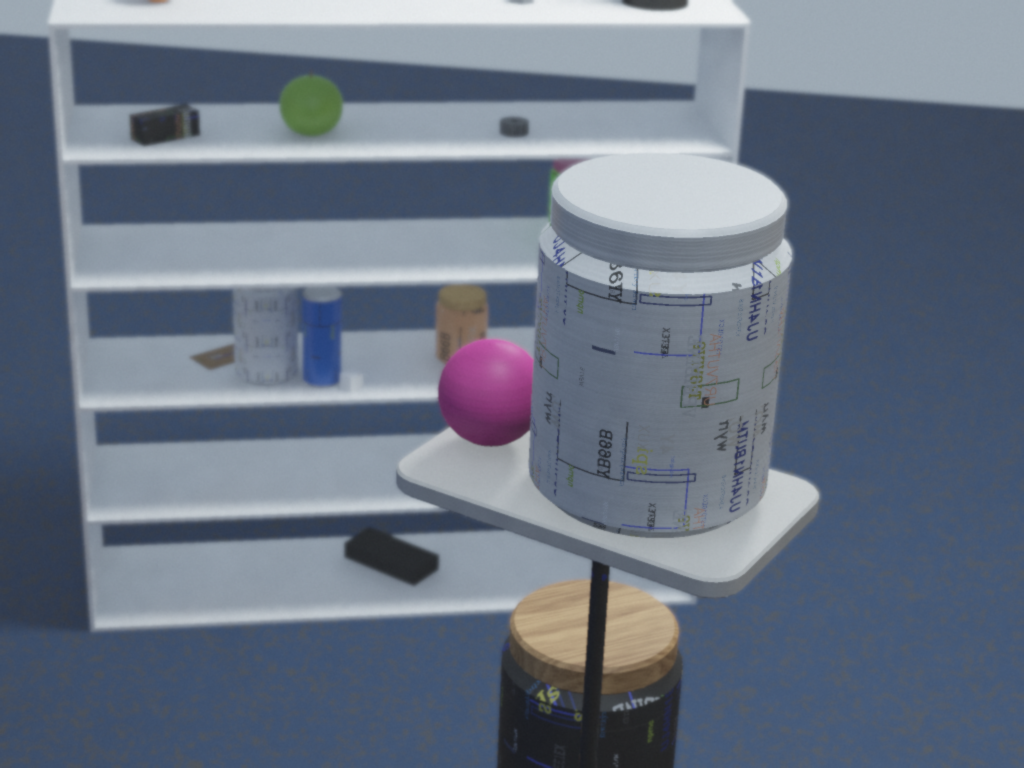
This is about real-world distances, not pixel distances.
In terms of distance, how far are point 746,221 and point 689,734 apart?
77.06 inches

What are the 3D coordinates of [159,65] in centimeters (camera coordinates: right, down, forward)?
(-95.1, -85.9, 512.8)

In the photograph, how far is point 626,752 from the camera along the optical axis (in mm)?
859

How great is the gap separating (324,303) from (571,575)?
0.598 m

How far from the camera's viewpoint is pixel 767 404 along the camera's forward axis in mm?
645

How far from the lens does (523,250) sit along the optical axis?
260.5cm

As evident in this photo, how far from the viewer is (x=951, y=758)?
2.467 meters

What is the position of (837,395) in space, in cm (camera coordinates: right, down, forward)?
(58.8, 2.1, 343.4)

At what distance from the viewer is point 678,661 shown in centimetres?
87.9

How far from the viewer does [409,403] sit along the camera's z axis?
10.957 ft

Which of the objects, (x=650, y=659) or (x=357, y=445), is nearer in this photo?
(x=650, y=659)

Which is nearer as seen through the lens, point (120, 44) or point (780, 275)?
point (780, 275)

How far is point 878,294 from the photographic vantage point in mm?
3868

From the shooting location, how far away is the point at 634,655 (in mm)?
851

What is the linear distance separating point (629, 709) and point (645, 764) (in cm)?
3.6

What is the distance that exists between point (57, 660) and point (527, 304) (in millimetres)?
1436

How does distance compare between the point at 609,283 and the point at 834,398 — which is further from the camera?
the point at 834,398

